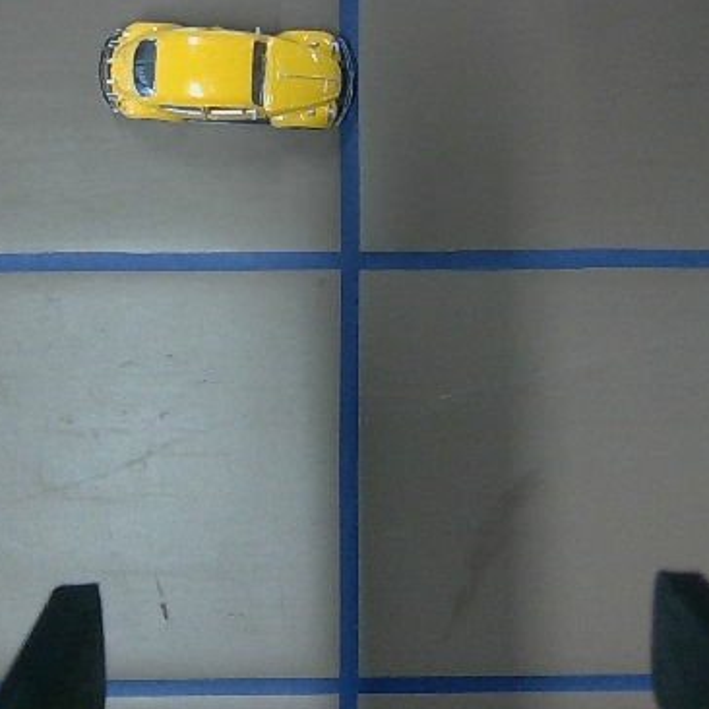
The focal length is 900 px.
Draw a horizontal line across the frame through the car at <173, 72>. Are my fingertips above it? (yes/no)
No.
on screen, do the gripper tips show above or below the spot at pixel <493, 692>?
Above.
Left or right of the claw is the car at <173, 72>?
Left.
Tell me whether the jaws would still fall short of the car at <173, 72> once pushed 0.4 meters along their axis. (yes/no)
No.
